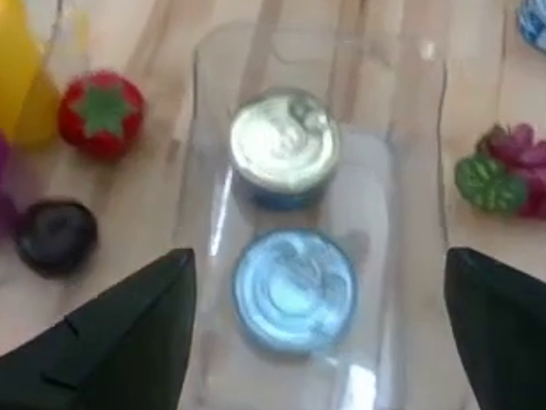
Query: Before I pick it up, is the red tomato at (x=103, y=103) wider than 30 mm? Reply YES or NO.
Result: YES
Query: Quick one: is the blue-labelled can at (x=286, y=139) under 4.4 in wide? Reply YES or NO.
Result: YES
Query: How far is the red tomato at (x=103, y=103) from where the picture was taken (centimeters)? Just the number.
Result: 42.4
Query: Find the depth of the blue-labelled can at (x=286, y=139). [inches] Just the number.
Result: 16.7
